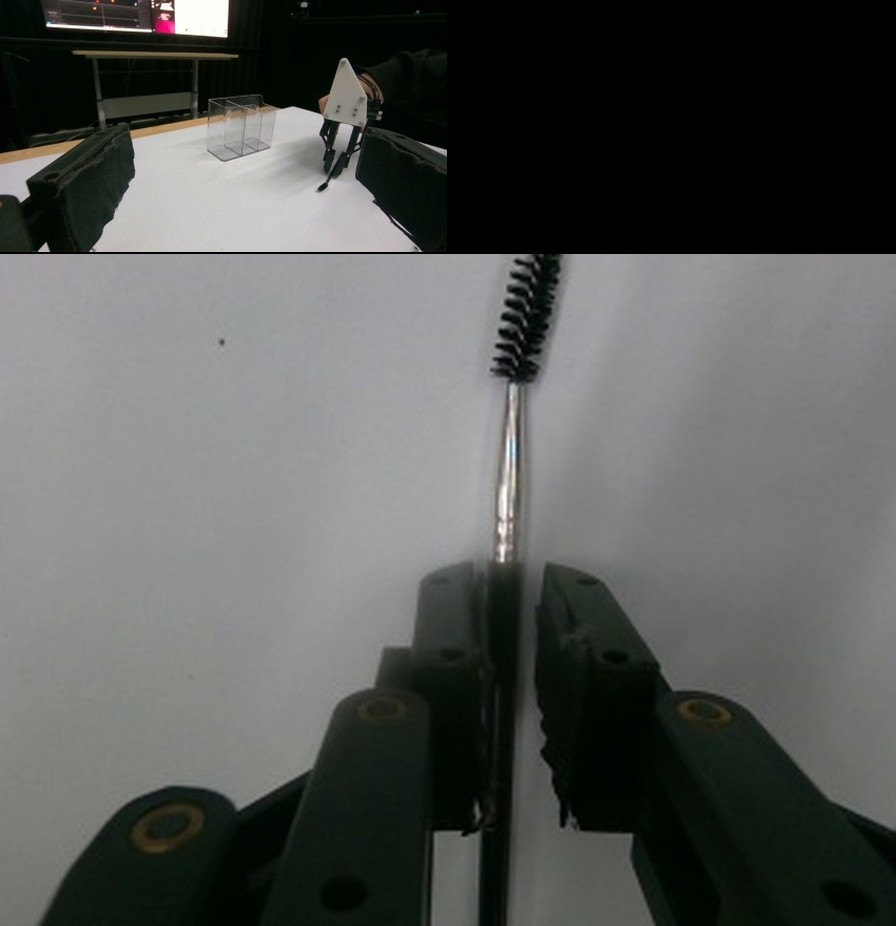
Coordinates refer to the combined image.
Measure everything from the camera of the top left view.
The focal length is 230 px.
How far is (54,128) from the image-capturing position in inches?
72.09

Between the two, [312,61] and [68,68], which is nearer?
[312,61]

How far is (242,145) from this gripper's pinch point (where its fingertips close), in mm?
313

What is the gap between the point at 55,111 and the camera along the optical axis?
5.888ft

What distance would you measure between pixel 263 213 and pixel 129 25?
159.0cm

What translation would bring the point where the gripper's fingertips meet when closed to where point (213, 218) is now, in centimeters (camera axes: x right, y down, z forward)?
(-2.2, 10.6, 16.2)

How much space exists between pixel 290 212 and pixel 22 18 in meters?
1.737

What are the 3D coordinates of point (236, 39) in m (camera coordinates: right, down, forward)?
(0.139, -0.852, 2.236)

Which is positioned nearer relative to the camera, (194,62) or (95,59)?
(95,59)

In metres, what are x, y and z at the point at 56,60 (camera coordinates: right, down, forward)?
(-1.231, -0.487, 1.677)

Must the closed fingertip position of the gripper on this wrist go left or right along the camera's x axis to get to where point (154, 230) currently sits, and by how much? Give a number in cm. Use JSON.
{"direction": "left", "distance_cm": 8.6}

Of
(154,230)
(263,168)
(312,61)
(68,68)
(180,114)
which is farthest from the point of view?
(180,114)

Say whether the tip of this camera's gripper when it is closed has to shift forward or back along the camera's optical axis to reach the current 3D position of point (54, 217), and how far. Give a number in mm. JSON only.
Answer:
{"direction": "back", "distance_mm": 58}

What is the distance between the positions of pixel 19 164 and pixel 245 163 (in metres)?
0.361

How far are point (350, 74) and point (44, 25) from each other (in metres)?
1.667

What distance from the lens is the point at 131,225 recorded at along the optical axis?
10.09 inches

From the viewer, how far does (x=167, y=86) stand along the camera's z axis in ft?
7.055

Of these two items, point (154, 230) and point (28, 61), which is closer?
point (154, 230)

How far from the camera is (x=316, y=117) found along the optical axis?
0.704 m

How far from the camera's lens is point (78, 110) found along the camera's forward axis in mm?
1901

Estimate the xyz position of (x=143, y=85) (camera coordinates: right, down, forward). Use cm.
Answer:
(-69.7, -35.9, 202.1)

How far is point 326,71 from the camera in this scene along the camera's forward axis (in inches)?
48.70

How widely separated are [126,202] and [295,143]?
0.365 m

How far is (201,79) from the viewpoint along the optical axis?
244.0 cm

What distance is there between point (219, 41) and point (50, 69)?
1.328 metres

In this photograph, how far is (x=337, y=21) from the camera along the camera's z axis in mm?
1093

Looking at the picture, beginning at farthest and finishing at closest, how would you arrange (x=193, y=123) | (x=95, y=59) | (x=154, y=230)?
(x=95, y=59)
(x=193, y=123)
(x=154, y=230)
